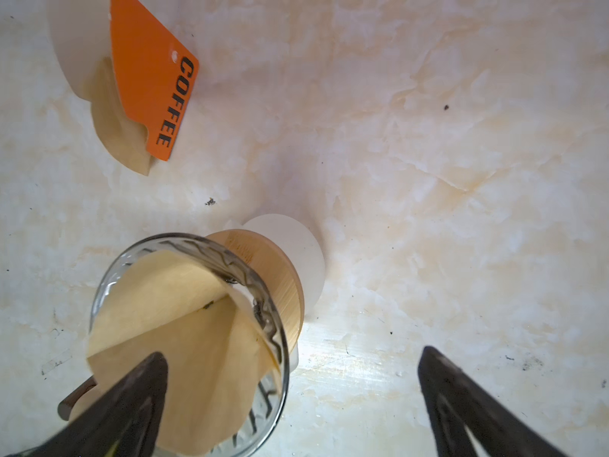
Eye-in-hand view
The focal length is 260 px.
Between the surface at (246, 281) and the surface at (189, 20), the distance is 30.0 centimetres.
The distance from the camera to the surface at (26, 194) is 34.0 centimetres.
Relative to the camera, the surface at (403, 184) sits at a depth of 24.2 centimetres.
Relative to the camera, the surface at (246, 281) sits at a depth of 11.5 centimetres.
